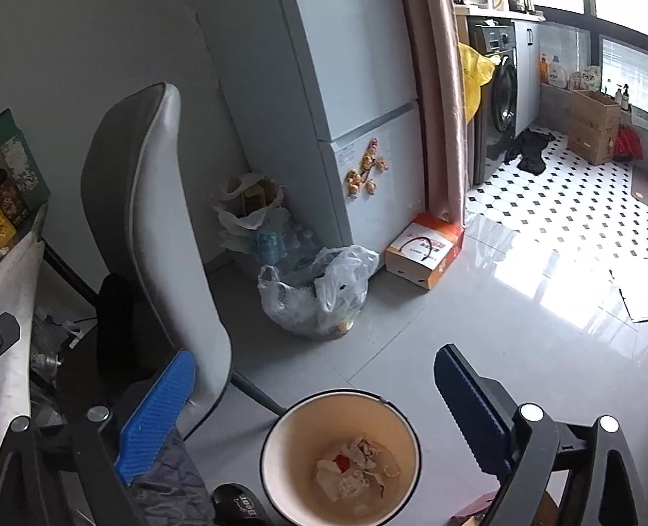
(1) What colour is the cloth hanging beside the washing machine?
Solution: Yellow
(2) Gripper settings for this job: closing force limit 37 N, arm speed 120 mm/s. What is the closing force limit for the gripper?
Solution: 37 N
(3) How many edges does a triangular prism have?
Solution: Nine
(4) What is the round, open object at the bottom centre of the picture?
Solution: It is a bin with some rubbish inside.
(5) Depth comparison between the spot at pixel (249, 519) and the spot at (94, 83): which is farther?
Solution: the spot at (94, 83)
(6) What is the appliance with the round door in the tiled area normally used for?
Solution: Washing clothes
